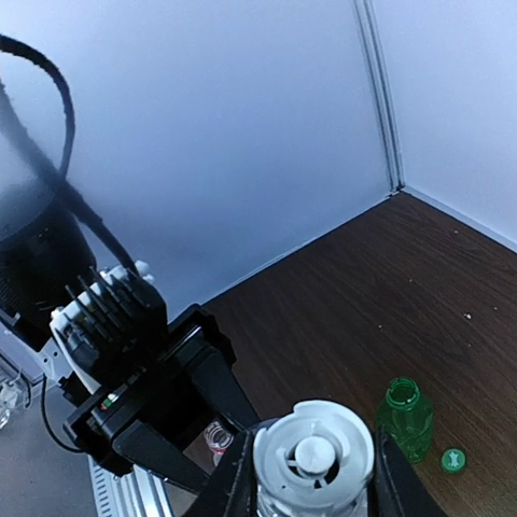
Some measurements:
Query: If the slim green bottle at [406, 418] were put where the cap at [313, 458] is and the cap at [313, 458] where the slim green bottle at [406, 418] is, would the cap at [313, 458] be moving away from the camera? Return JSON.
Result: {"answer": "yes"}
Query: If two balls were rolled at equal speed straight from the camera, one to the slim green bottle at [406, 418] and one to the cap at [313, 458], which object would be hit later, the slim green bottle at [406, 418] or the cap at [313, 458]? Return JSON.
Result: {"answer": "the slim green bottle"}
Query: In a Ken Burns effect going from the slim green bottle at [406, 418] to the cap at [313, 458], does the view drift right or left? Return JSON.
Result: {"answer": "left"}
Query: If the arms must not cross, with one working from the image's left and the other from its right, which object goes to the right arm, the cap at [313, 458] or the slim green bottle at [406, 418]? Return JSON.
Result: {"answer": "the slim green bottle"}
